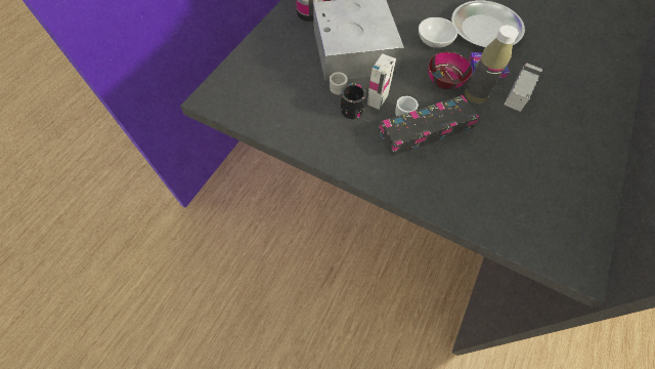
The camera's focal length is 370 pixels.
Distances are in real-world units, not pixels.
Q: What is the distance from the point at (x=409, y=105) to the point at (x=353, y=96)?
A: 0.110 meters
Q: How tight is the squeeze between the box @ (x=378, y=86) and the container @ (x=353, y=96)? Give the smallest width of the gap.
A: 0.010 meters
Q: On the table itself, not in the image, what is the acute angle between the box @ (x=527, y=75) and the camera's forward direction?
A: 30 deg
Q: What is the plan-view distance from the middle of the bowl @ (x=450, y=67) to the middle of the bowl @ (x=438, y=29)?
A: 0.116 meters
